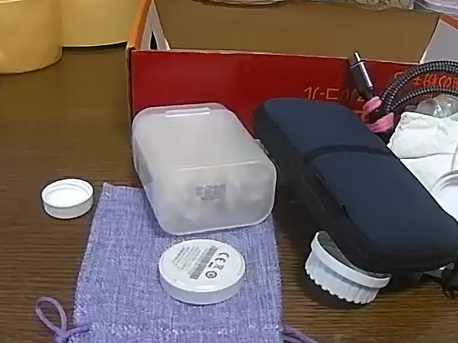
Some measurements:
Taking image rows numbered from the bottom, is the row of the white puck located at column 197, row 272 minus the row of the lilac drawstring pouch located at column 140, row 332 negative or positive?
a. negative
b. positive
b
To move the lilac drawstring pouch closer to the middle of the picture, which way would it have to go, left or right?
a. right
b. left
a
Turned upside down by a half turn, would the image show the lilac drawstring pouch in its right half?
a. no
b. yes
b
